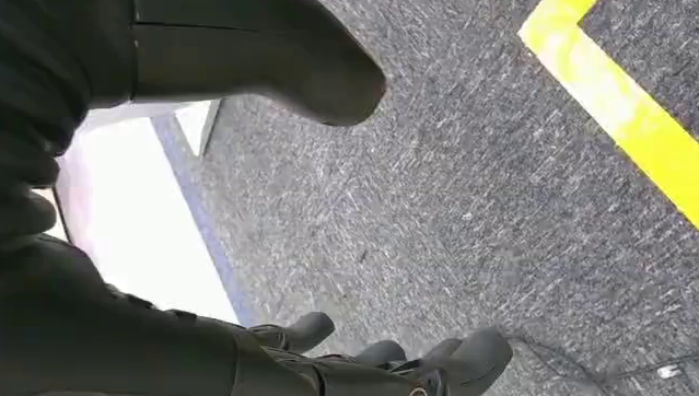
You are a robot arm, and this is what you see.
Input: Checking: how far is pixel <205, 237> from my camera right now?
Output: 1.762 m
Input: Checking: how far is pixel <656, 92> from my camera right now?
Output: 0.559 m
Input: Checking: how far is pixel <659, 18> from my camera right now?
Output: 0.550 m
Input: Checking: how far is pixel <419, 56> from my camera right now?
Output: 0.859 m
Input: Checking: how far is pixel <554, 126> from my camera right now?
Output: 0.671 m
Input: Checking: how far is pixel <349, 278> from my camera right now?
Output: 1.108 m
